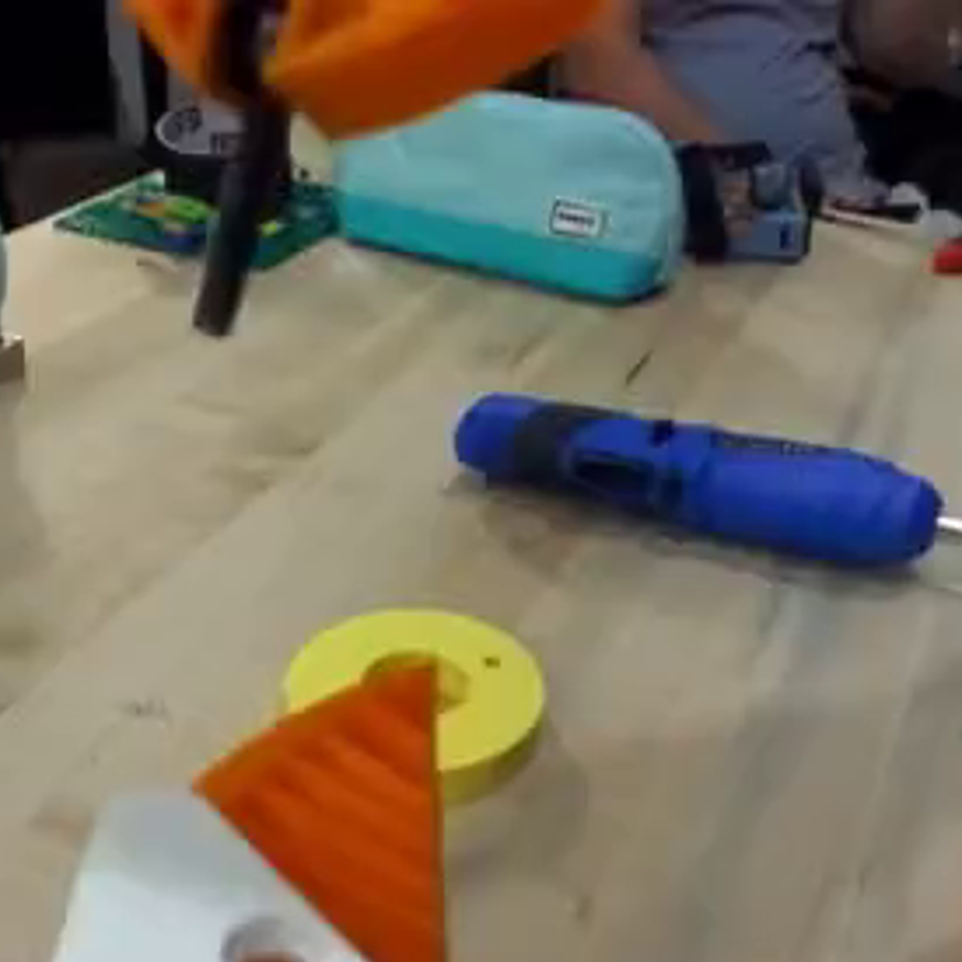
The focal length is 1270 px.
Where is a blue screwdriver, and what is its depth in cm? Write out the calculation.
Pixel: (806, 501)
Endpoints: (712, 533), (731, 430)
Apparent size = √((731 - 712)² + (533 - 430)²) = 105 px
Physical size ≈ 4.3 cm
Depth = focal length · physical size / apparent size = 1270 · 4.3 / 105 = 52.0 cm
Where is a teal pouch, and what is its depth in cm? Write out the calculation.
Pixel: (519, 190)
Endpoints: (337, 150), (680, 219)
Apparent size = √((680 - 337)² + (219 - 150)²) = 350 px
Physical size ≈ 22.4 cm
Depth = focal length · physical size / apparent size = 1270 · 22.4 / 350 = 81.3 cm
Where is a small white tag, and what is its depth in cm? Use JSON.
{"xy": [578, 222], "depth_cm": 74.8}
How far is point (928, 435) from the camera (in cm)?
63.5
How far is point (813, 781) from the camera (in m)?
0.424
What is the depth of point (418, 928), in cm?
14.4
